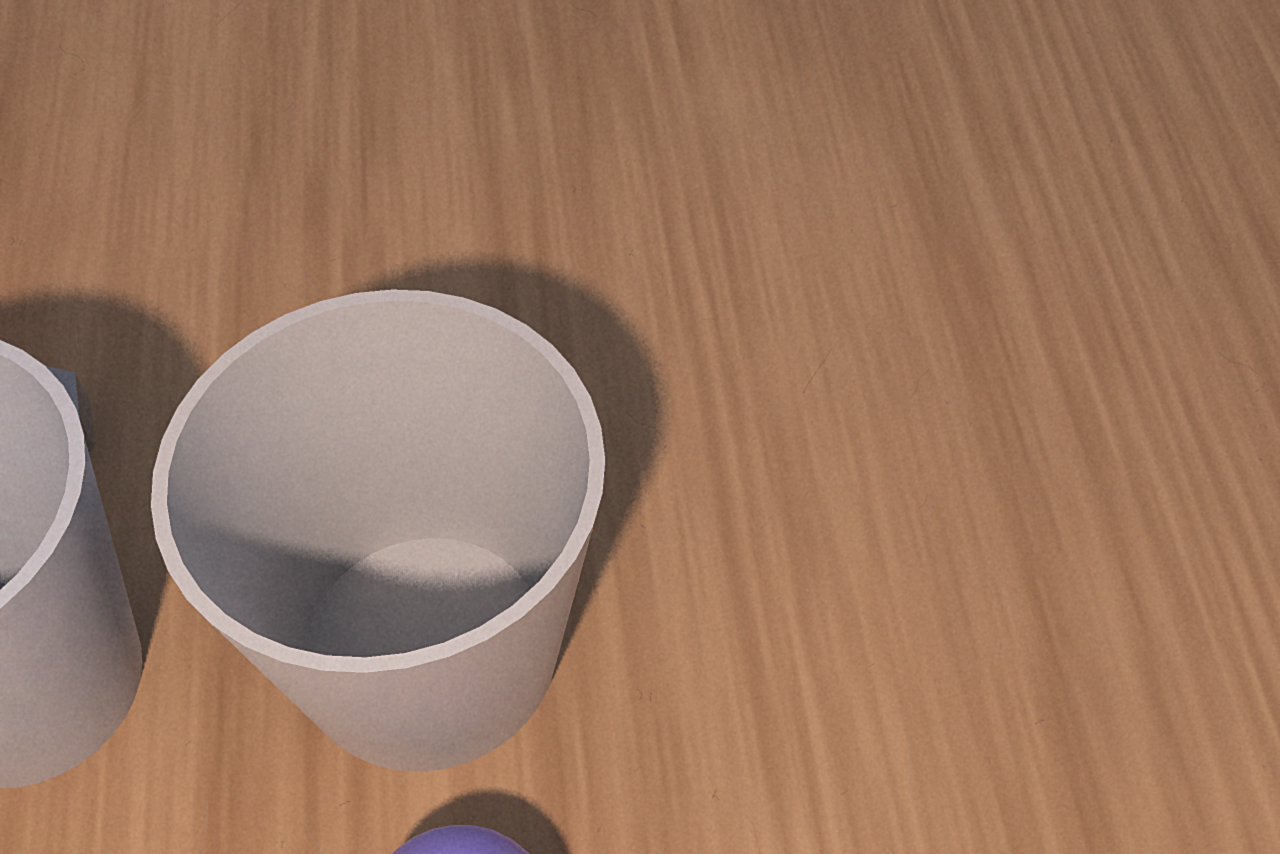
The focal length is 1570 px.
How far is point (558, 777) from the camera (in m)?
0.355
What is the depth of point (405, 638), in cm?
37.0
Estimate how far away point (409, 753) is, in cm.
33.9
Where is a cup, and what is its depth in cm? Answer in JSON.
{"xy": [387, 516], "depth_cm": 37.6}
